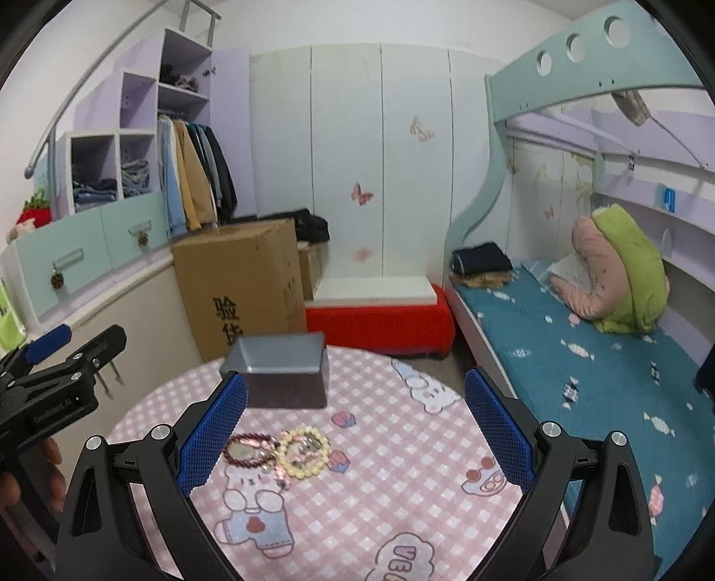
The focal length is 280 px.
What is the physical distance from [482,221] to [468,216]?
0.347ft

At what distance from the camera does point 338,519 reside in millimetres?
213

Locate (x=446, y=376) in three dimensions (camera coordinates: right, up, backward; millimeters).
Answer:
(506, -430, -1397)

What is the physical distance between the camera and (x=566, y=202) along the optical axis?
136.7 cm

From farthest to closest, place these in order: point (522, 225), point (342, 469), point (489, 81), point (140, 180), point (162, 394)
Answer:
1. point (522, 225)
2. point (489, 81)
3. point (140, 180)
4. point (162, 394)
5. point (342, 469)

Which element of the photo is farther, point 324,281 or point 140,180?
point 324,281

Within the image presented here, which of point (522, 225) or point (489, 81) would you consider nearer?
point (489, 81)

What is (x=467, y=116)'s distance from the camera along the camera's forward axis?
1.25 meters

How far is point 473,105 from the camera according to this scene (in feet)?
3.99

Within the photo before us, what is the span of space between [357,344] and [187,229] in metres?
1.04

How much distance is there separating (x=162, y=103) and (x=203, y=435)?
170.0 cm

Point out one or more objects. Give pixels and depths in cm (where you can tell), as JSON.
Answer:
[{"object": "tall cardboard box", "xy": [243, 286], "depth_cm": 96.3}, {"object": "dark red bead bracelet", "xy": [248, 449]}, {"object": "pale yellow bead bracelet", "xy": [305, 450]}, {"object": "teal sheet", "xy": [581, 366], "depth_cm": 73.4}, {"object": "open grey box", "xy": [281, 371]}, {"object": "red-based white step", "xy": [378, 313], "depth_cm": 140.0}]

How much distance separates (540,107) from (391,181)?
926mm

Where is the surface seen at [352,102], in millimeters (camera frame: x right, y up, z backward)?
(0, 1099, -1279)

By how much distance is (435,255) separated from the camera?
1631 mm

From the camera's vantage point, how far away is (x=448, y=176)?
142.3cm

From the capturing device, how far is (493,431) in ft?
0.26

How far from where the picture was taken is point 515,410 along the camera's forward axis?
7.5 centimetres
